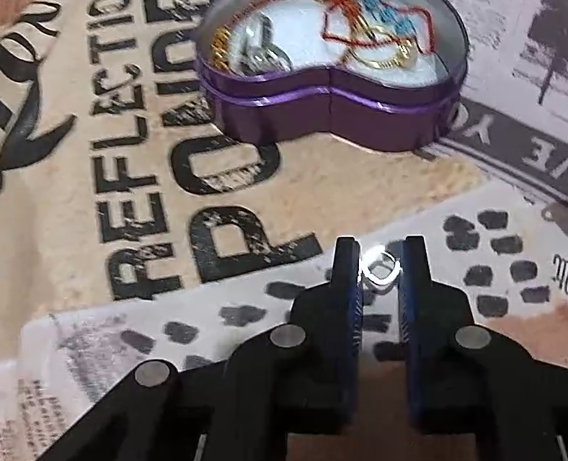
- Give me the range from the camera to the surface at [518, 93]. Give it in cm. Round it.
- 16 cm
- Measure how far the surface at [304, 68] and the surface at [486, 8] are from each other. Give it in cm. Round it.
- 12 cm
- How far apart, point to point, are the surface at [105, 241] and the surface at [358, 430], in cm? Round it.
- 9 cm
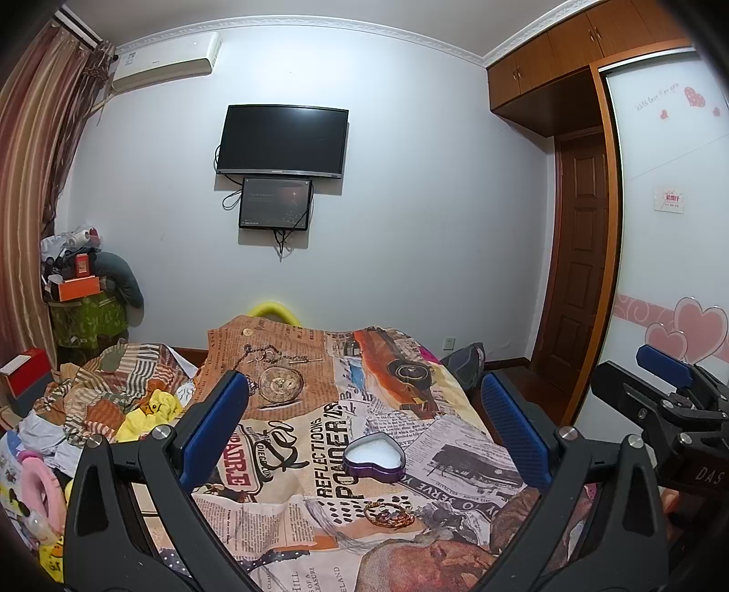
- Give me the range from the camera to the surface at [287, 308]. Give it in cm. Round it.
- 161 cm
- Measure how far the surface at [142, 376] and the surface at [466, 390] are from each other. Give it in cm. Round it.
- 163 cm
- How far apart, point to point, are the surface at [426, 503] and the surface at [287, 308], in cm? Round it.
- 143 cm
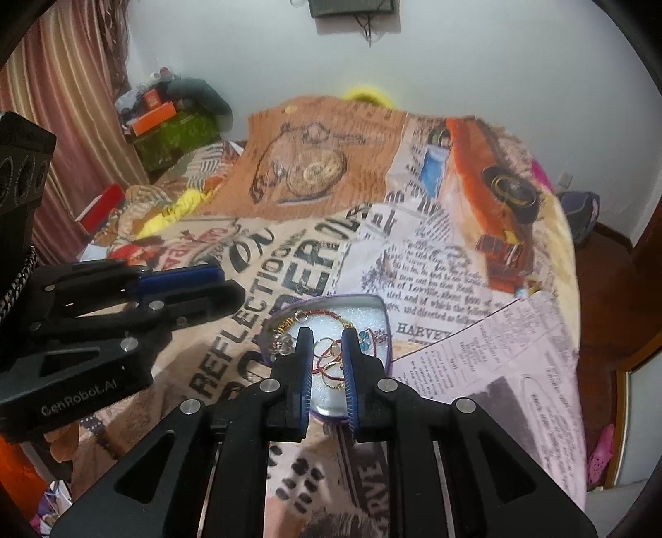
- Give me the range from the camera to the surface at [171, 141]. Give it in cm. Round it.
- 116 cm
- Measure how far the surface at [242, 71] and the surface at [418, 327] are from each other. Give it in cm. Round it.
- 162 cm
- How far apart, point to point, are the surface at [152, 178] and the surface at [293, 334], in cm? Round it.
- 184 cm
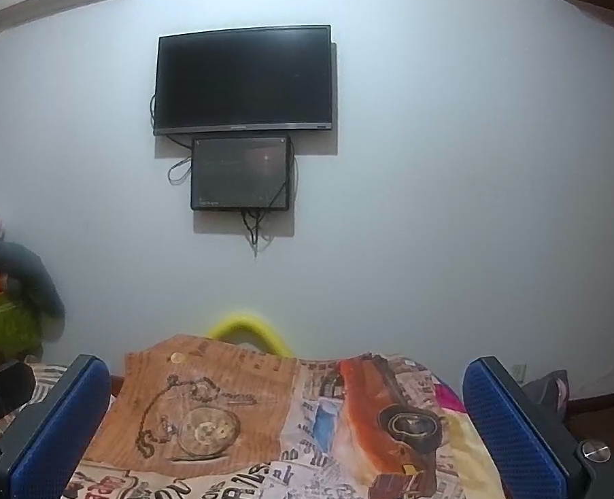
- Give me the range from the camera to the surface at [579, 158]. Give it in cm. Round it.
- 154 cm
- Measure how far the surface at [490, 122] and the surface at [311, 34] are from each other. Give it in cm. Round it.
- 80 cm
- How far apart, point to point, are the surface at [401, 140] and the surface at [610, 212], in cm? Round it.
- 106 cm
